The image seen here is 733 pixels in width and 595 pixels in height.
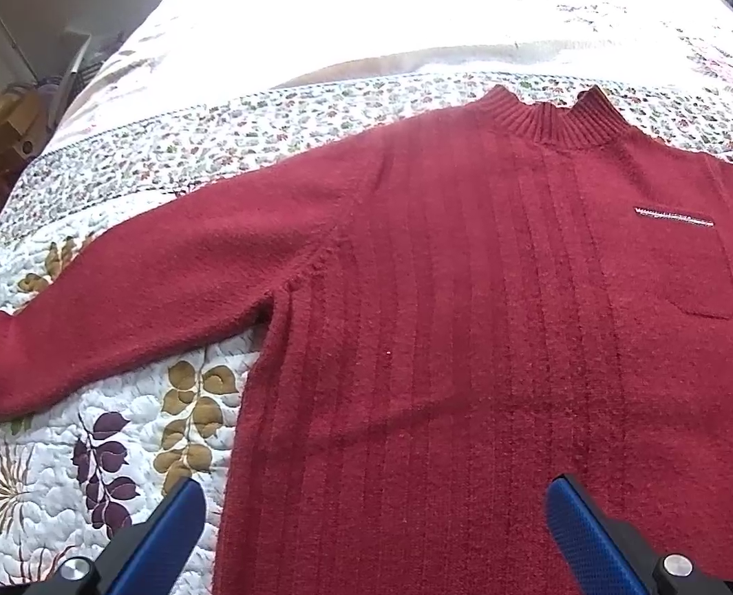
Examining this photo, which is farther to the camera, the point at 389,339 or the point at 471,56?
the point at 471,56

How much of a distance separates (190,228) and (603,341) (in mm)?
319

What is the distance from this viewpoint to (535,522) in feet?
0.619

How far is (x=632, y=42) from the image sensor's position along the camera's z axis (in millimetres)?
437

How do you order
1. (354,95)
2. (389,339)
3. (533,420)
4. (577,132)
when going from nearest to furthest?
(533,420) → (389,339) → (577,132) → (354,95)

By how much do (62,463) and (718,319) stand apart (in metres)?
0.496

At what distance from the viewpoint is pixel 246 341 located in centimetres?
27.7

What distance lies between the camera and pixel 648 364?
22.1 centimetres

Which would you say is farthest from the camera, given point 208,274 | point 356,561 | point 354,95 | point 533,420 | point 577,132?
point 354,95

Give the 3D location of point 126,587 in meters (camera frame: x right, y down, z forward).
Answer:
(-0.049, 0.056, 0.059)

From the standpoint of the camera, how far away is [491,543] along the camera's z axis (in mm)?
185

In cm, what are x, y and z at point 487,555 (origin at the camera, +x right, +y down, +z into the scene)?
(6.3, 13.1, 18.2)

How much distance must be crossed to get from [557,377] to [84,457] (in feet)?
1.041

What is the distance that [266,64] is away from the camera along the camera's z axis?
504mm

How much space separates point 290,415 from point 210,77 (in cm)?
51.4

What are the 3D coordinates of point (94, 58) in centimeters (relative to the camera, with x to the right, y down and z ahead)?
(-123.6, -115.9, 141.9)

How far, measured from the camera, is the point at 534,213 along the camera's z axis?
0.973ft

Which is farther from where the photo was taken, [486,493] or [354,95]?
[354,95]

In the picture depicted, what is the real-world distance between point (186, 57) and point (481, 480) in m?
0.716

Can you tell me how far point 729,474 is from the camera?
0.579 feet

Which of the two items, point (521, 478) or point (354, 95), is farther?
point (354, 95)

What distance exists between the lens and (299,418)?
0.231 m

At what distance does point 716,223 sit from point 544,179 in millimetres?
168
